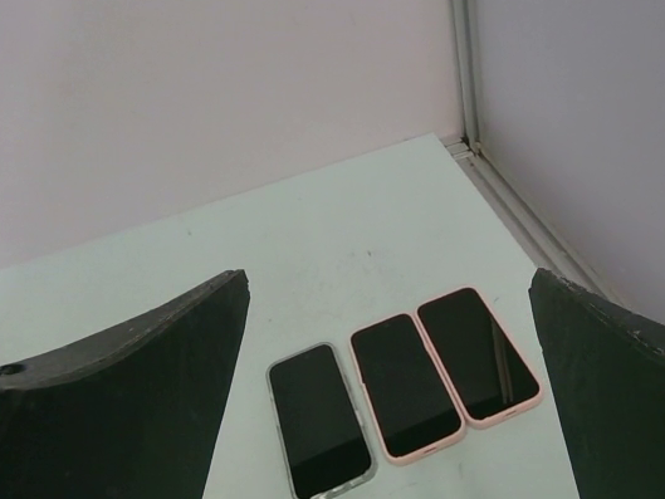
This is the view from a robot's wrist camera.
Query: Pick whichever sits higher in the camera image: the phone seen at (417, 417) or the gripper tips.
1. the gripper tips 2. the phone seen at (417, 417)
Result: 1
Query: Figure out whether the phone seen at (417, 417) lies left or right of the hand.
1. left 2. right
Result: 2
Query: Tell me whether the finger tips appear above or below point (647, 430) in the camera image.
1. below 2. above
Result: 2
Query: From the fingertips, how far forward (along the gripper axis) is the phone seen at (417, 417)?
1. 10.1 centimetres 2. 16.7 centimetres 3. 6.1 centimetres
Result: 3
